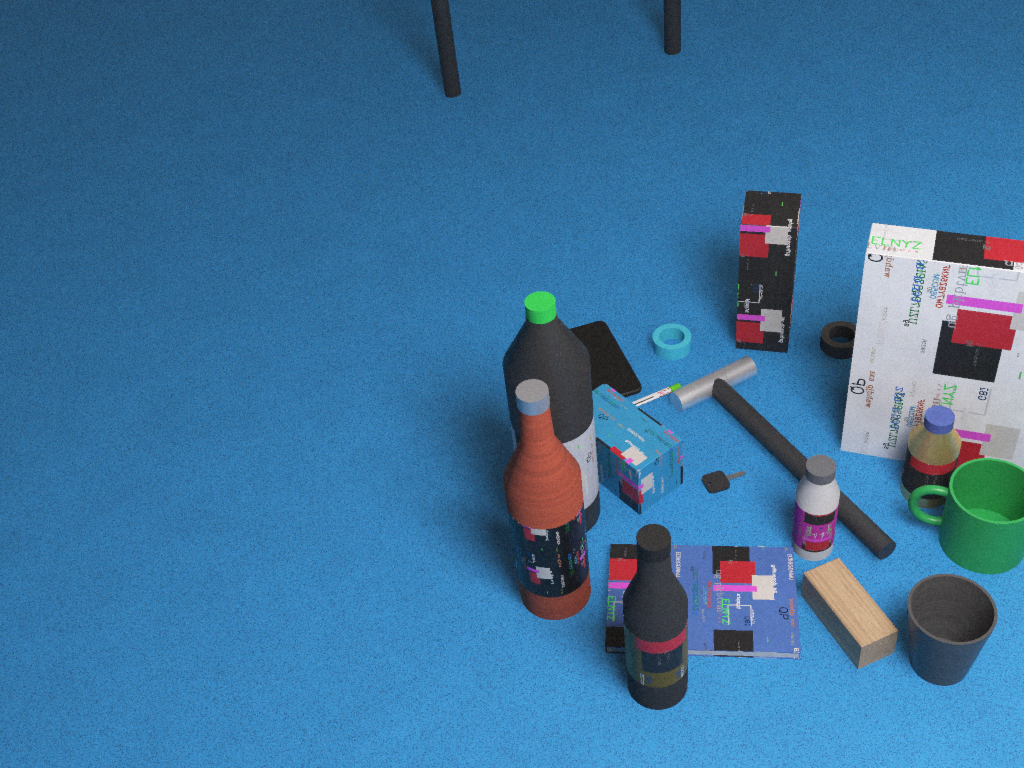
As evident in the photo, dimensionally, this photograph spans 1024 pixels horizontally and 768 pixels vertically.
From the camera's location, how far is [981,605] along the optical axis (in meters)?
1.191

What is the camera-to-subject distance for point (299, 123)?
2066mm

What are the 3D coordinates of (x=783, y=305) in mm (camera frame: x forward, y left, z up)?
(1514, -329, 95)

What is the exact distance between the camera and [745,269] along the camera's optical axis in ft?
4.885

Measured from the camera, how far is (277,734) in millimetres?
1245

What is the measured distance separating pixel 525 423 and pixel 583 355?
132 mm

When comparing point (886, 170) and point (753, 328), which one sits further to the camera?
point (886, 170)

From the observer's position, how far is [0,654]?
134.8 cm

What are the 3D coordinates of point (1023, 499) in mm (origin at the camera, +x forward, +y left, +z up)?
(1307, -534, -121)

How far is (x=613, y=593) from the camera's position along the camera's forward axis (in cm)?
131.5

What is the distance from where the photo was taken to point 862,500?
138.7 cm

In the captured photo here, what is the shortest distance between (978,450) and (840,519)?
0.572 feet

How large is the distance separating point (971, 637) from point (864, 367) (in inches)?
11.87

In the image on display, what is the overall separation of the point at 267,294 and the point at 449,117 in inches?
19.06

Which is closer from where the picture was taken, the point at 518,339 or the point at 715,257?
the point at 518,339

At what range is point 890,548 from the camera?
1.319m

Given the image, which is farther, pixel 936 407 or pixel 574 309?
pixel 574 309
